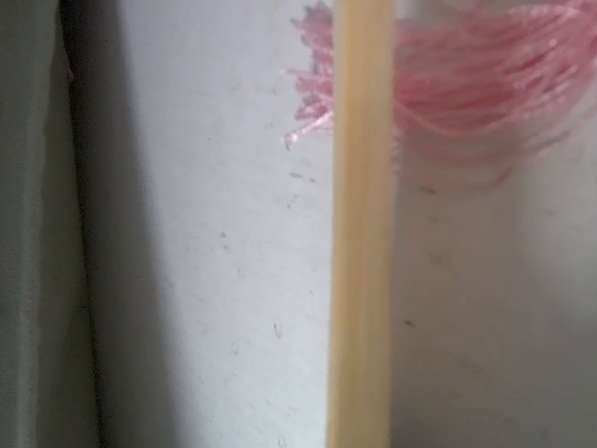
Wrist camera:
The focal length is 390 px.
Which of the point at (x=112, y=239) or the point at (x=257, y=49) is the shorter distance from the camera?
The point at (x=257, y=49).
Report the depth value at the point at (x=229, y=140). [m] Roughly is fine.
0.12 metres.
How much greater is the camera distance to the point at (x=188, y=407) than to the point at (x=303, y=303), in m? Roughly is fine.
0.05 metres.
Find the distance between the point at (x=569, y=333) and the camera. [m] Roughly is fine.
0.06 metres.
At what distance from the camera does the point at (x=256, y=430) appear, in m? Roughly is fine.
0.12 metres.
